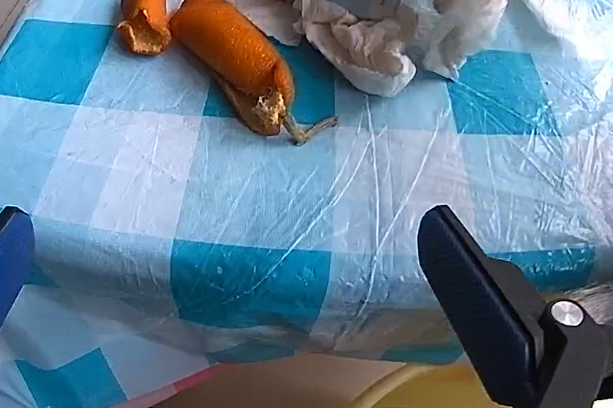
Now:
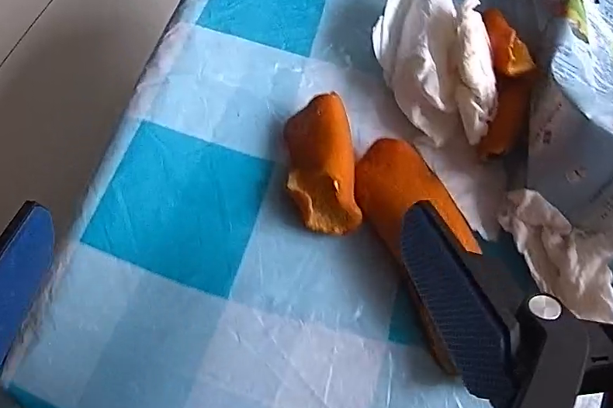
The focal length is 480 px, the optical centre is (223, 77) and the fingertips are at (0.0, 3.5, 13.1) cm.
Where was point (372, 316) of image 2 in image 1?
[190, 102]
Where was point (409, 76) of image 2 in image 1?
out of view
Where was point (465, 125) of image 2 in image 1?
out of view
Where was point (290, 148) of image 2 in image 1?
[123, 10]
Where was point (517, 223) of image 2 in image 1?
[306, 24]
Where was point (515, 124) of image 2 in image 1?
out of view
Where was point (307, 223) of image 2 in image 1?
[133, 47]
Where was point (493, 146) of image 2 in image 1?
out of view
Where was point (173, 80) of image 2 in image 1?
out of view
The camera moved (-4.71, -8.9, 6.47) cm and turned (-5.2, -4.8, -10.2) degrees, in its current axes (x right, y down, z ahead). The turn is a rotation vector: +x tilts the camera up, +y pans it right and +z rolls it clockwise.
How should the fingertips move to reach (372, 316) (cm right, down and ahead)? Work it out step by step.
Same point in image 1: (190, 102)
Lens distortion: too large to triangulate
Depth by eye ≈ 13.9 cm
Right of the camera ≈ 4.9 cm
Down from the camera ≈ 7.9 cm
Offset = (right, down, depth) - fingertips = (4.9, 7.9, 13.9) - (0.0, 3.5, 13.1) = (4.9, 4.4, 0.8) cm
If I closed now, would that point be between the fingertips? no
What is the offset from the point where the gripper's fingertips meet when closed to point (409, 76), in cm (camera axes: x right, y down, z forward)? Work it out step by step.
Same point in image 1: out of view, so can't triangulate
Depth by eye ≈ 18.1 cm
Right of the camera ≈ 7.4 cm
Down from the camera ≈ 0.0 cm
Offset = (right, down, depth) - fingertips = (7.4, 0.0, 18.1) - (0.0, 3.5, 13.1) = (7.4, -3.5, 5.0) cm
If I closed now, would that point be between the fingertips? no
